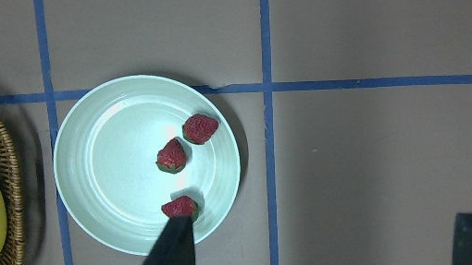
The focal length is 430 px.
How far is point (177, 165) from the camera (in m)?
0.45
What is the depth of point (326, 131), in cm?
48.0
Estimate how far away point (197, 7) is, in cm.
45.7
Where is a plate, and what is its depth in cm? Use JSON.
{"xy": [99, 179], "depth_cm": 47.6}
